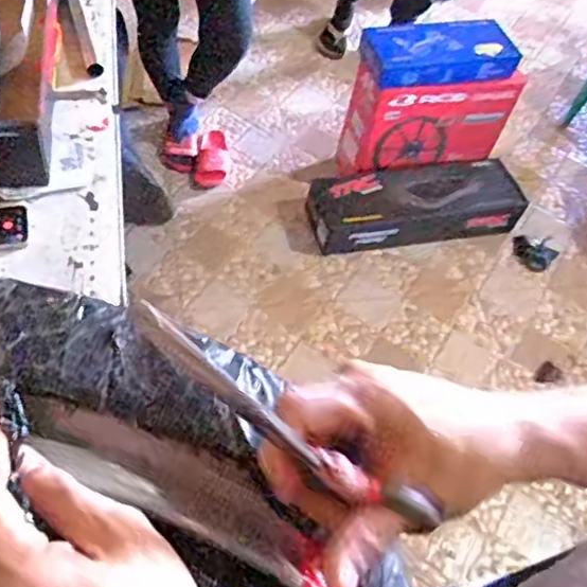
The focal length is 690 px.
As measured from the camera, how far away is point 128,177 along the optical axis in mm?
1705

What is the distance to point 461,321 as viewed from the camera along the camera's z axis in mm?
1808

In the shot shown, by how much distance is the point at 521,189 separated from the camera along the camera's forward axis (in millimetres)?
2046

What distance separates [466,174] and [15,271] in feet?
4.523

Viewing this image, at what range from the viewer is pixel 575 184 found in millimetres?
2152

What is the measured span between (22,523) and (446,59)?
5.360 feet

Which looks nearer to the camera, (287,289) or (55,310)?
(55,310)

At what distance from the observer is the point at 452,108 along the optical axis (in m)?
1.795

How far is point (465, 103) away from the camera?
178.8 centimetres

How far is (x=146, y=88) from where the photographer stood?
75.93 inches

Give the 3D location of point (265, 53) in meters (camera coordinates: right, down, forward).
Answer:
(-0.096, -0.807, 2.223)

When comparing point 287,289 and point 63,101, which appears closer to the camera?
point 63,101

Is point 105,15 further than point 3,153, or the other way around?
point 105,15

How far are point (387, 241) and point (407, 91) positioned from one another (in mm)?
397

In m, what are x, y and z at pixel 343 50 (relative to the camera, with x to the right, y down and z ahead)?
(0.169, -0.846, 2.333)

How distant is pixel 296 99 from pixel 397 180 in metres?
0.521

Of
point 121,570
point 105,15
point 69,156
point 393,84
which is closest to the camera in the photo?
point 121,570

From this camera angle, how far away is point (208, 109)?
206.2 cm

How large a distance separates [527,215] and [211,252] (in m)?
0.884

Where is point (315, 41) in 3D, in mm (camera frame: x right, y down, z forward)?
(72, -871, 2304)

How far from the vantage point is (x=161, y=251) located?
69.59 inches

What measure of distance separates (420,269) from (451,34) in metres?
0.599

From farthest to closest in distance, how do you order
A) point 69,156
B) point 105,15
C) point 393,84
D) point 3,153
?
point 393,84 > point 105,15 > point 69,156 > point 3,153
